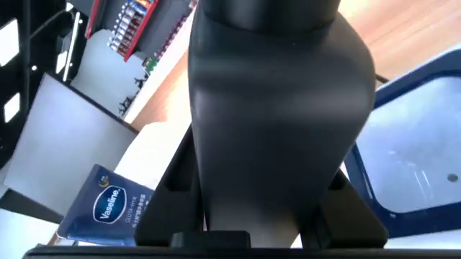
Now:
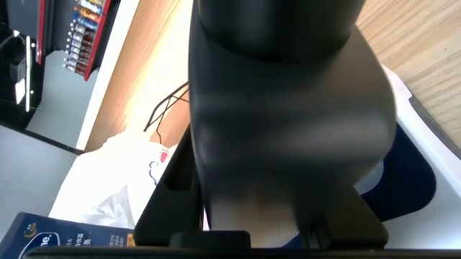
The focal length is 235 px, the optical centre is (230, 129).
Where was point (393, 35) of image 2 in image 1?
out of view
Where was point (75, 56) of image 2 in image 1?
[120, 37]
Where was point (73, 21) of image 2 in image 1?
[125, 4]
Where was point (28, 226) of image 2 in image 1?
[102, 178]
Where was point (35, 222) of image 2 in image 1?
[107, 175]
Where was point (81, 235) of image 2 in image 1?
[143, 196]
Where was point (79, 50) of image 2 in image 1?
[125, 31]
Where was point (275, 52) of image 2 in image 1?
on the gripper
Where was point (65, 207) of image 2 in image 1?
[130, 168]
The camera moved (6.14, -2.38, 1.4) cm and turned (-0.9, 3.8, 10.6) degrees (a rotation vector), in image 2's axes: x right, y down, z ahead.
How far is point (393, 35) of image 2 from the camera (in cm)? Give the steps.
Match in image 1: out of view, so can't triangulate
Estimated depth: about 16.5 cm
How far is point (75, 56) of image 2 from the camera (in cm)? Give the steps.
Match in image 1: (120, 37)
Lens distortion: small
Corrected for the turn = (120, 37) rotated by (0.9, -3.8, -10.6) degrees = (83, 54)
Disparity in x = 83 - 75 = 8 px, too small to triangulate
Estimated depth: about 192.3 cm
